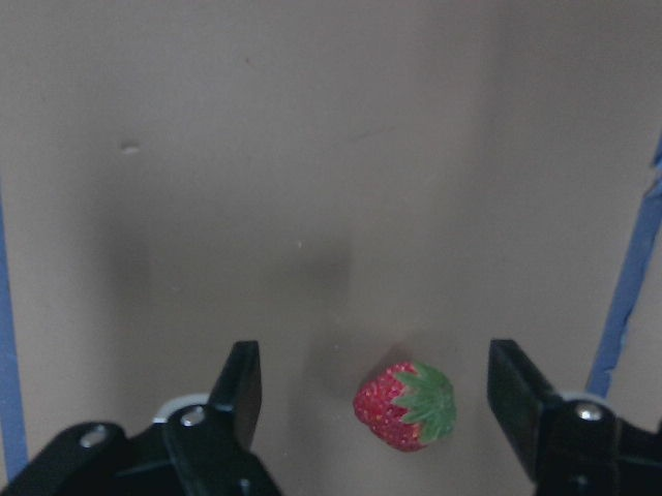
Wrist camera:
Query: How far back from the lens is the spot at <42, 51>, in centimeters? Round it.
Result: Approx. 16 cm.
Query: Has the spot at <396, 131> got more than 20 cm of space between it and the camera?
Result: Nope.
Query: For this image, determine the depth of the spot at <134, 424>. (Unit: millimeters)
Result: Approx. 202 mm.
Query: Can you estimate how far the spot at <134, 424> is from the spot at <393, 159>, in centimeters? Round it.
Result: Approx. 15 cm.
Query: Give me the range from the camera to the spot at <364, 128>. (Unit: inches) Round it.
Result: Approx. 7 in.
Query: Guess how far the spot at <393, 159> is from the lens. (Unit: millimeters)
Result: Approx. 172 mm.
